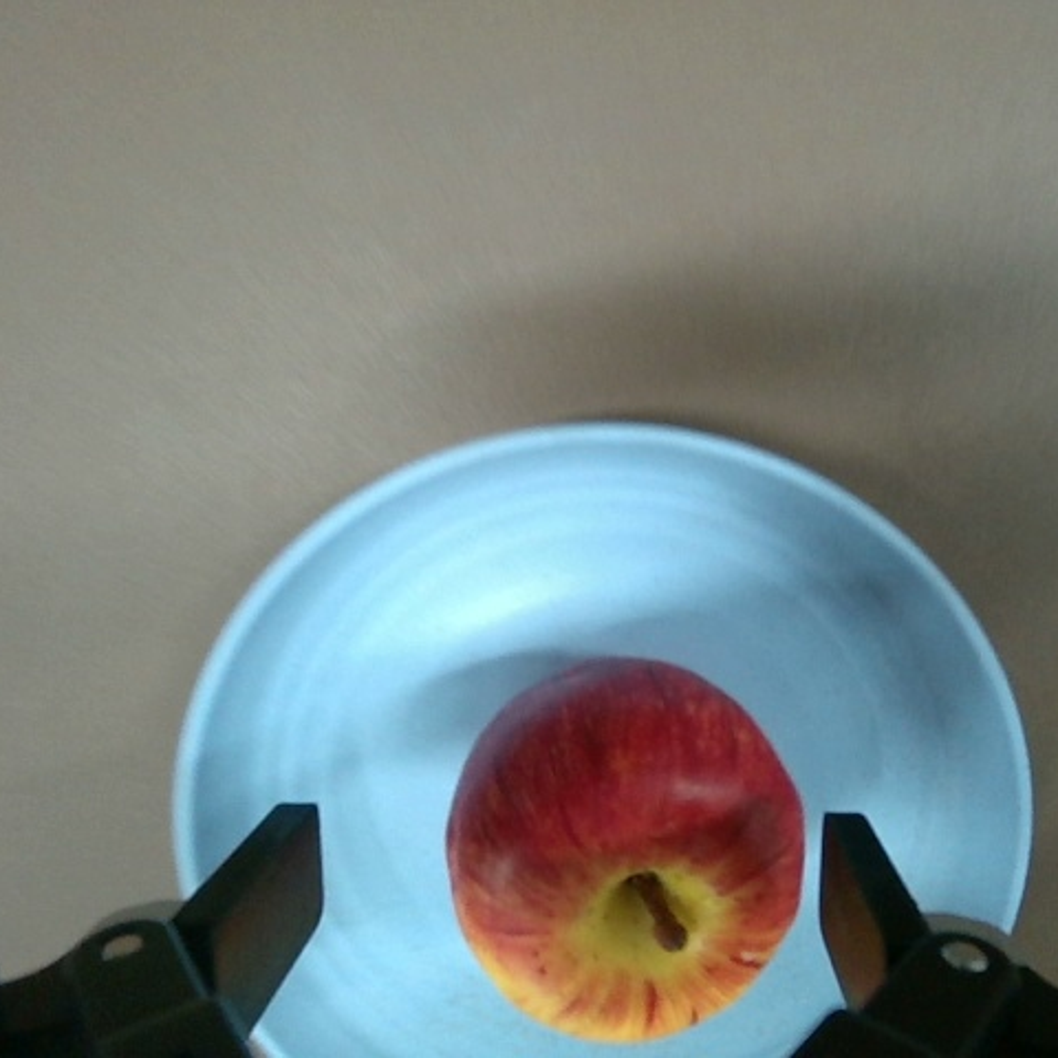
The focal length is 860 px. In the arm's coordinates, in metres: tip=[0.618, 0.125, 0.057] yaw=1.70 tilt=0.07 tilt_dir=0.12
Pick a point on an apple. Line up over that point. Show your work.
Apple: pixel (627, 827)
Going straight down, the gripper lands at: (572, 861)
Offset right in the image ≈ 0.010 m
Offset up in the image ≈ 0.014 m
Image right, in the arm's axes = (cos(yaw), sin(yaw)) = (cos(1.70), sin(1.70)) = (-0.129, 0.992)
Image up, in the arm's axes = (-sin(yaw), cos(yaw)) = (-0.992, -0.129)
Move = offset right * image right + offset up * image up = 0.010 * (-0.129, 0.992) + 0.014 * (-0.992, -0.129) = (-0.015, 0.008) m
New position = tip + move = (0.618, 0.125) + (-0.015, 0.008) = (0.603, 0.133) m
Distance to move = sqrt((-0.015)^2 + 0.008^2) = 0.017 m
Lined up before moving (within 0.02 m)? 0.017 < 0.02, so yes
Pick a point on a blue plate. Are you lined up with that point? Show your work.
Blue plate: pixel (514, 556)
Going straight down, the gripper lands at: (572, 861)
Offset right in the image ≈ -0.016 m
Offset up in the image ≈ 0.051 m
Image right, in the arm's axes = (cos(yaw), sin(yaw)) = (cos(1.70), sin(1.70)) = (-0.129, 0.992)
Image up, in the arm's axes = (-sin(yaw), cos(yaw)) = (-0.992, -0.129)
Move = offset right * image right + offset up * image up = -0.016 * (-0.129, 0.992) + 0.051 * (-0.992, -0.129) = (-0.049, -0.022) m
New position = tip + move = (0.618, 0.125) + (-0.049, -0.022) = (0.569, 0.103) m
Distance to move = sqrt((-0.049)^2 + (-0.022)^2) = 0.054 m
Lined up (within 0.02 m)? 0.054 >= 0.02, so no
